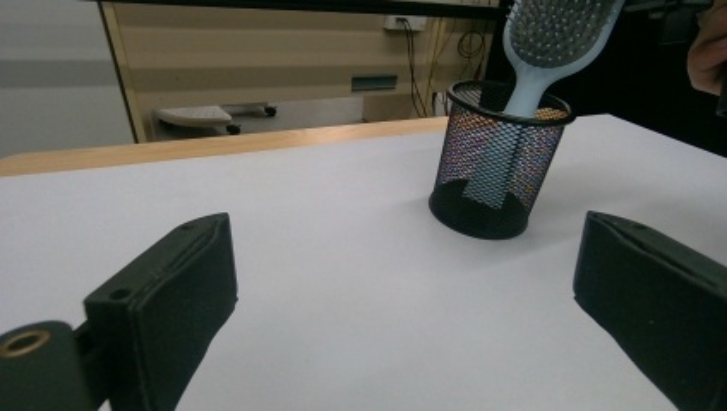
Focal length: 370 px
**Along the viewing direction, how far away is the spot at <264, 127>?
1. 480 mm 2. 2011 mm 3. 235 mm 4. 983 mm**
2. 2011 mm

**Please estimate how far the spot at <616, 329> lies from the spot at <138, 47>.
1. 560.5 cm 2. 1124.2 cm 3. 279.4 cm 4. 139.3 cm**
4. 139.3 cm

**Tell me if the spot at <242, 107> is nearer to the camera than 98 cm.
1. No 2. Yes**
1. No

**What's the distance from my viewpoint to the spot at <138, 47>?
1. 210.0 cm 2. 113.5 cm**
2. 113.5 cm

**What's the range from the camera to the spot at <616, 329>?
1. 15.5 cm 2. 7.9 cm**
2. 7.9 cm

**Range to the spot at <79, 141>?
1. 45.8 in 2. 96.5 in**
1. 45.8 in

